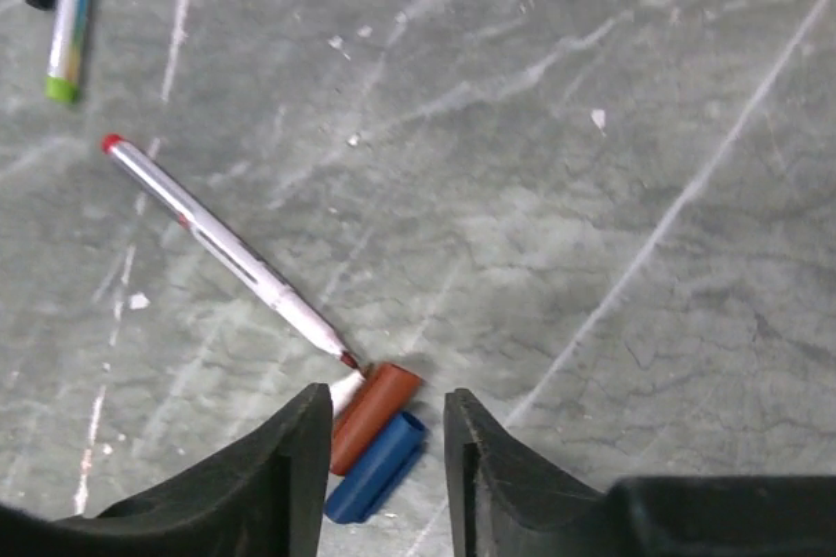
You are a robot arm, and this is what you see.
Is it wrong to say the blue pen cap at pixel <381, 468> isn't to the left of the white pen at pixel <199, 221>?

no

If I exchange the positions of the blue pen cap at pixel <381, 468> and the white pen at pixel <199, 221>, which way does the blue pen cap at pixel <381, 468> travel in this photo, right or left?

left

